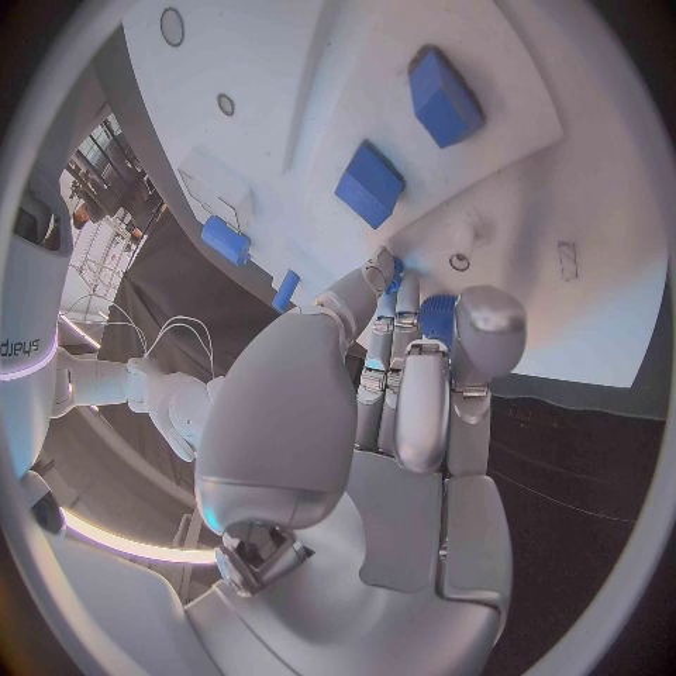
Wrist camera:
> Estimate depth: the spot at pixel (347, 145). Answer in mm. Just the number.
64
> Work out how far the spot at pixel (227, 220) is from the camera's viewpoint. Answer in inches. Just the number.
6.2
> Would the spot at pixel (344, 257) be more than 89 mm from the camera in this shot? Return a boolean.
True
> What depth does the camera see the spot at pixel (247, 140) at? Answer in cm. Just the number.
8.2
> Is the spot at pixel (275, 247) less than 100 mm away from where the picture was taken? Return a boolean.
False
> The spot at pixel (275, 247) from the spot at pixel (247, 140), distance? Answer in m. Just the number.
0.125
